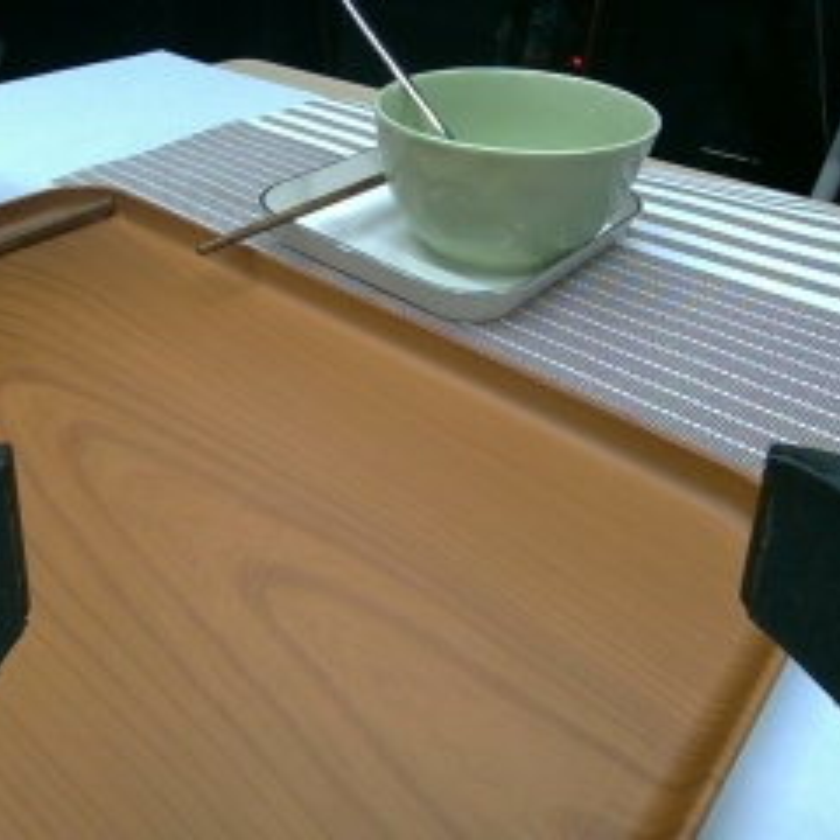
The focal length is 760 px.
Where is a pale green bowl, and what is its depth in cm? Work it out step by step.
Location: (512, 190)
Edge pixels: (386, 169), (638, 169)
Size in the image = 638 - 386 = 252 px
Real size ≈ 10.2 cm
Distance from the camera = focal length × real size / size in the image = 760 × 10.2 / 252 = 30.8 cm
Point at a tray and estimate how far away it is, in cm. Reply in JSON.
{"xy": [393, 631], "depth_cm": 19.4}
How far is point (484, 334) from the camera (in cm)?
30.6
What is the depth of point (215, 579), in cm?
20.7
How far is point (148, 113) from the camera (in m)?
0.539
